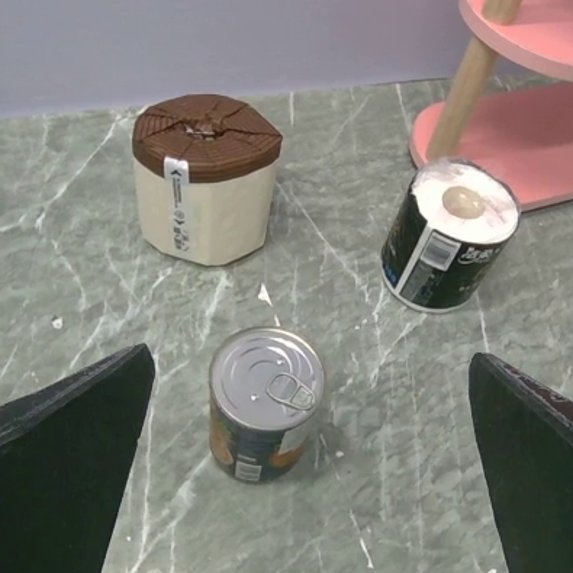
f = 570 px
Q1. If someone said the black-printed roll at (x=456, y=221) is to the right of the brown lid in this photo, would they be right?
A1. yes

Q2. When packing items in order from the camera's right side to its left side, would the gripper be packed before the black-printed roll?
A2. no

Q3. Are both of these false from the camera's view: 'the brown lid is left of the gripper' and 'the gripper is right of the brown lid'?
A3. no

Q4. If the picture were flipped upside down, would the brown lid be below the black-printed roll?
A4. yes

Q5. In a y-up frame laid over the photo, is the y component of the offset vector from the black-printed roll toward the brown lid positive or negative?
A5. positive

